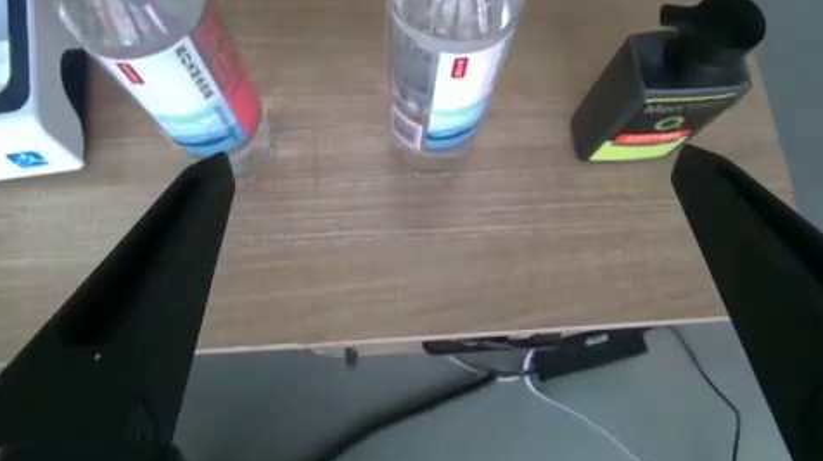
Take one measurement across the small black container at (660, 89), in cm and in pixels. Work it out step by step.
Physical size ≈ 14.0 cm
Edges: (582, 160), (754, 5)
Size in pixels = sqrt((754 - 582)^2 + (160 - 5)^2) = 232 px
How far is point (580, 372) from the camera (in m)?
1.039
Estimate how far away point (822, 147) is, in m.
1.175
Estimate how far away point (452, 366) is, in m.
1.036
